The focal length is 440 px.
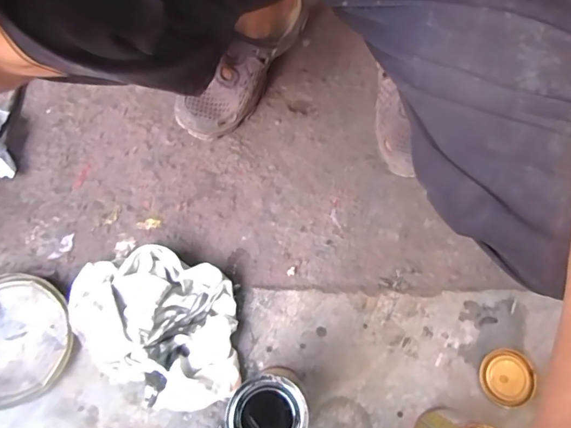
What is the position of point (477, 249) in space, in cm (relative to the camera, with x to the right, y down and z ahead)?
(25.8, 4.7, 56.9)

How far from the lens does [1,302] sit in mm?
575

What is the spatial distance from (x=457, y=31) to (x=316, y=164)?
31.5cm

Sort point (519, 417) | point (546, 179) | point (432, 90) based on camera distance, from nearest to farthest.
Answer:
point (546, 179)
point (432, 90)
point (519, 417)

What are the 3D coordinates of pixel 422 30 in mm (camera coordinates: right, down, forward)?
(115, -155, 354)

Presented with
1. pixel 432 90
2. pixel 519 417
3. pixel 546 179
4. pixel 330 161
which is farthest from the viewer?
pixel 330 161

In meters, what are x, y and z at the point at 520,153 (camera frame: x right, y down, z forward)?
(0.158, -0.041, 0.280)

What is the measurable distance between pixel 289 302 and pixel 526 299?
30.1 centimetres

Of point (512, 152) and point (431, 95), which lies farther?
point (431, 95)

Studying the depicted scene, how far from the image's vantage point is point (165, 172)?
0.628 meters

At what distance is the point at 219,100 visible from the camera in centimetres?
62.0

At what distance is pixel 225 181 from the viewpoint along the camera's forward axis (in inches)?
24.47

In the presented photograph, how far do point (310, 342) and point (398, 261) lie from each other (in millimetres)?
154

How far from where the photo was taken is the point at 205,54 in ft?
1.633

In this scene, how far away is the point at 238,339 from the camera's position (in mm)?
545

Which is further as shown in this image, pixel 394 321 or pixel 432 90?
pixel 394 321

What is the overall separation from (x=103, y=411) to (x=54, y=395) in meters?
0.063

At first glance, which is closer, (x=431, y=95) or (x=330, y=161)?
(x=431, y=95)

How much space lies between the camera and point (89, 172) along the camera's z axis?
63.4 cm

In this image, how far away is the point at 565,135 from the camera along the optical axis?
0.265 m

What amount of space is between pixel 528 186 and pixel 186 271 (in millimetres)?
402

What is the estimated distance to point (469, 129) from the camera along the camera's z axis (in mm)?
314

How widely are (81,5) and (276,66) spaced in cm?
38.8
